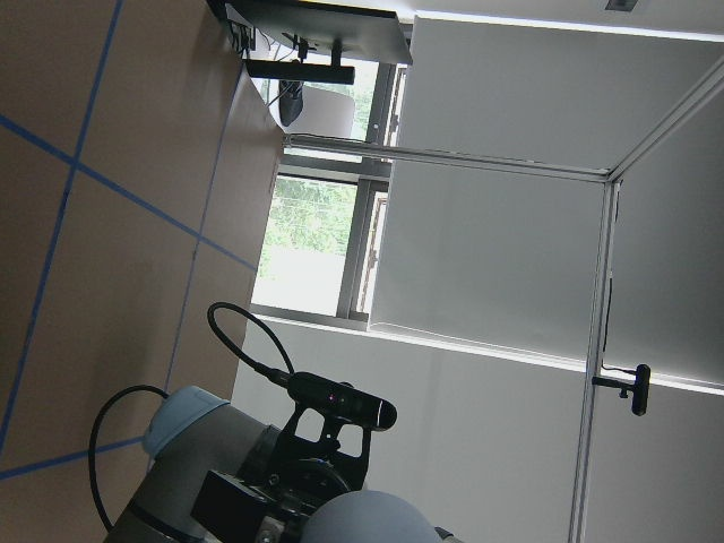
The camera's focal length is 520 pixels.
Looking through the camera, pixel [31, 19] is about 567 millimetres away.
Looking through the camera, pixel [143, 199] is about 827 millimetres away.
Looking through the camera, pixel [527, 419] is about 1941 millimetres away.
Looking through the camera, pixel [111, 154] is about 748 millimetres away.
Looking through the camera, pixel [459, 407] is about 1967 millimetres away.
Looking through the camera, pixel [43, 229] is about 642 millimetres away.
